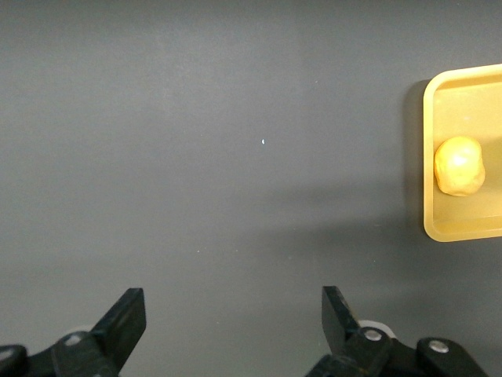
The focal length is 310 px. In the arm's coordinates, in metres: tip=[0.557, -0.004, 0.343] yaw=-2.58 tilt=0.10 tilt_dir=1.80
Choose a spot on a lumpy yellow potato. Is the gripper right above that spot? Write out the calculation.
Lumpy yellow potato: at (459, 168)
Where the gripper would land: (254, 191)
Offset right in the picture ≈ 0.301 m
Offset up in the picture ≈ 0.039 m
Picture right, in the arm's axes = (cos(yaw), sin(yaw)) = (cos(-2.58), sin(-2.58)) = (-0.846, -0.533)
Picture up, in the arm's axes = (-sin(yaw), cos(yaw)) = (0.533, -0.846)
Move = offset right × picture right + offset up × picture up = 0.301 × (-0.846, -0.533) + 0.039 × (0.533, -0.846) = (-0.234, -0.193) m
Target = tip + move = (0.557, -0.004) + (-0.234, -0.193) = (0.323, -0.197) m
Length of the move = √((-0.234)² + (-0.193)²) = 0.303 m
Lined up (within 0.02 m)? 0.303 ≥ 0.02, so no
